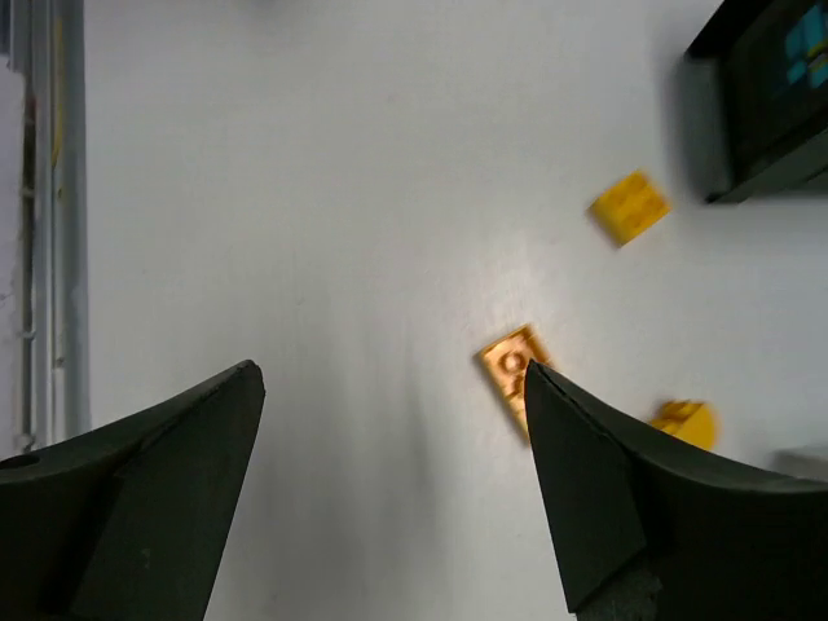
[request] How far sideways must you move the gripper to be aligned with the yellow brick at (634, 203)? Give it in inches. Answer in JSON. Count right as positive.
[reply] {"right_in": 5.3}
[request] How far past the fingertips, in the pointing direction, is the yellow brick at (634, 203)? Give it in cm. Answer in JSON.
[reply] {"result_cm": 15.7}
